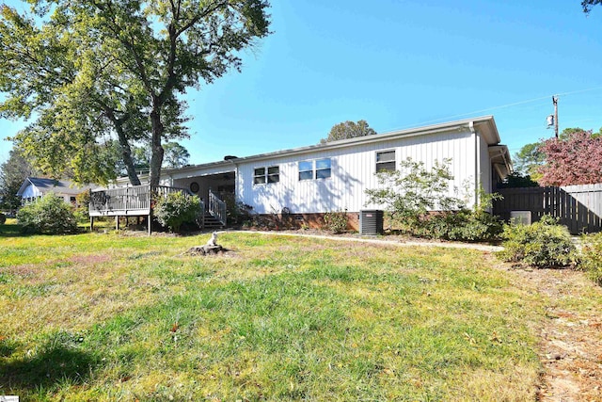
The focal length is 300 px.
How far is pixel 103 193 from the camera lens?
613 inches

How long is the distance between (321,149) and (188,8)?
11794mm

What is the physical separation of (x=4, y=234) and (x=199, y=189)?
9.76 m

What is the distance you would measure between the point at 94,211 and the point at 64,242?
5.99 meters

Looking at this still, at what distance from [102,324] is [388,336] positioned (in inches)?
114

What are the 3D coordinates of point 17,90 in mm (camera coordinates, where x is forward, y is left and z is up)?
(16172, 15348, 5956)

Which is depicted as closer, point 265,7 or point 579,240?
point 579,240

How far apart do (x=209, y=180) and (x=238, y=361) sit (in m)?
19.6

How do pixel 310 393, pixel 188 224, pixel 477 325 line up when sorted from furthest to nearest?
pixel 188 224 > pixel 477 325 > pixel 310 393

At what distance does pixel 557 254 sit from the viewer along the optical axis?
5430mm

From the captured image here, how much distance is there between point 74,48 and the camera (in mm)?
15617

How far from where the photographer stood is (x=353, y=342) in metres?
2.70

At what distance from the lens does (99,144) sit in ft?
62.1

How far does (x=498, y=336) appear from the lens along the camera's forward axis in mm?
2832

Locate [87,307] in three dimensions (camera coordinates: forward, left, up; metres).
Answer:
(3.64, 2.60, -1.30)

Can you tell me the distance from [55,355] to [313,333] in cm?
219

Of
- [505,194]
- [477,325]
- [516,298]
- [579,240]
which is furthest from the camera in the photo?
[505,194]

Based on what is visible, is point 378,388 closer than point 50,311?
Yes

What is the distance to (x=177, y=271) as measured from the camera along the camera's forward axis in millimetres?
5371

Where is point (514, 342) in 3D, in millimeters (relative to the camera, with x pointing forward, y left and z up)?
(2729, -1954, -1288)

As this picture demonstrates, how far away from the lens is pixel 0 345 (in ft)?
8.59

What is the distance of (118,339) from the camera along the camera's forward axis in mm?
2764
